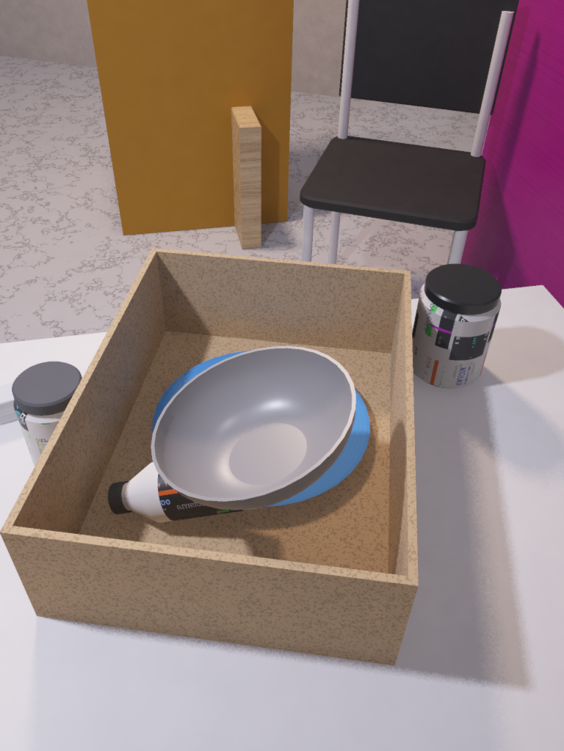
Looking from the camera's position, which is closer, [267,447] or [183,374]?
[267,447]

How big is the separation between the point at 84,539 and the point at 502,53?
65.14 inches

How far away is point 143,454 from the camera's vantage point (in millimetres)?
691

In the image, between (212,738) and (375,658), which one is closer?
(212,738)

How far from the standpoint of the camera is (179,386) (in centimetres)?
75.1

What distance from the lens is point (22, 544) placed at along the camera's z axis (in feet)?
1.592

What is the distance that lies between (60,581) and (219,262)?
1.310 feet

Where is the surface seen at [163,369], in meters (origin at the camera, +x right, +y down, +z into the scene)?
(-0.142, -0.007, 0.791)

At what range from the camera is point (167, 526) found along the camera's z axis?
624 mm

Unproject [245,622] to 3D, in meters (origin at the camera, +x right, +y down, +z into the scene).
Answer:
(-0.028, 0.193, 0.518)

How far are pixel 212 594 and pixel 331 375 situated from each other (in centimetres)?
20.4

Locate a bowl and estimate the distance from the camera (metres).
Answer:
(255, 427), 0.597 metres

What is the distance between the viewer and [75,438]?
584 millimetres

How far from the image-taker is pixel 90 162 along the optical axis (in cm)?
282.3

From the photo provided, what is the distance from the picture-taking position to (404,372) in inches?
24.98

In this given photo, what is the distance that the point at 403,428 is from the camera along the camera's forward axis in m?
0.589

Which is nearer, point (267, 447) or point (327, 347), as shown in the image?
point (267, 447)

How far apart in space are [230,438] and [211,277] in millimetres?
258
